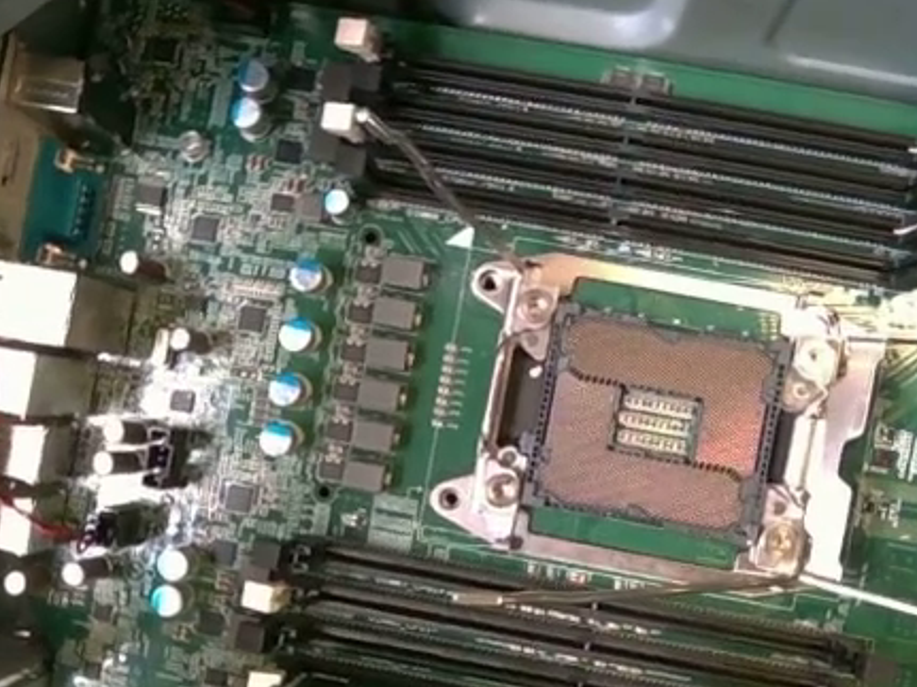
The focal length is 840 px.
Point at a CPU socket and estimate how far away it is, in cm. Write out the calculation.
Pixel: (662, 422)
Opposite edges: (545, 403), (771, 444)
Size in the image = sqrt((771 - 545)^2 + (444 - 403)^2) = 230 px
Physical size: about 5.7 cm
Distance = focal length * physical size / size in the image = 840 * 5.7 / 230 = 20.8 cm
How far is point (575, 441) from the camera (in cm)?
21.1
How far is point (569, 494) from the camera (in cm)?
21.1
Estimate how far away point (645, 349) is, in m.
0.210
